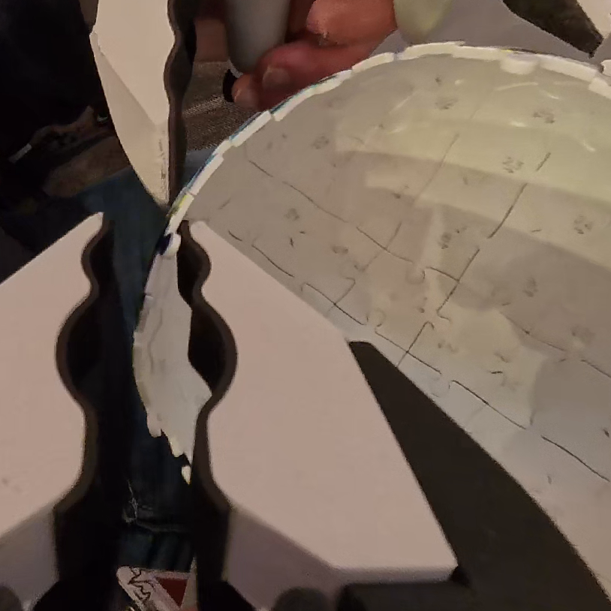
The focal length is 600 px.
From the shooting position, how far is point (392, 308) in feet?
0.58

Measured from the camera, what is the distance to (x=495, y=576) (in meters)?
0.07

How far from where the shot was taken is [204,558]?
7.8 cm

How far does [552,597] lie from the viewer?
0.233 ft

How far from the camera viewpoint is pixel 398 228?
0.17m

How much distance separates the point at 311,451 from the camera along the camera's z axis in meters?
0.08

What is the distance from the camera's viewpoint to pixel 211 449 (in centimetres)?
7.7
